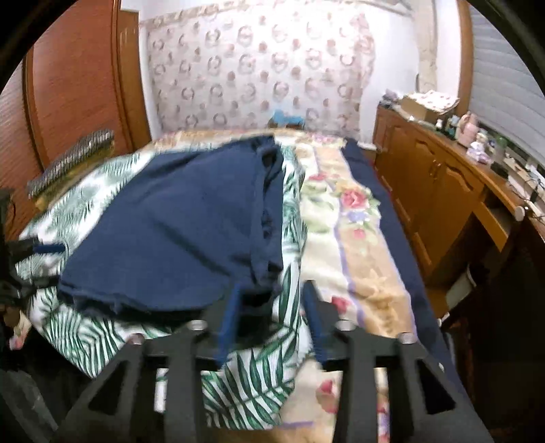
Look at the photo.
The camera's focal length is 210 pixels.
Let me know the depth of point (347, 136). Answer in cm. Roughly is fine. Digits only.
185
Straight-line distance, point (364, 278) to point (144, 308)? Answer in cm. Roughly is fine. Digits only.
48
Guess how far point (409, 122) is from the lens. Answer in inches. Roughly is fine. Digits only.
45
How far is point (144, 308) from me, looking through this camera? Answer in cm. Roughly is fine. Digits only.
15
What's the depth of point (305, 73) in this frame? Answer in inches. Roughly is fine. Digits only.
60
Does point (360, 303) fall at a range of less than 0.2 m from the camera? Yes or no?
no
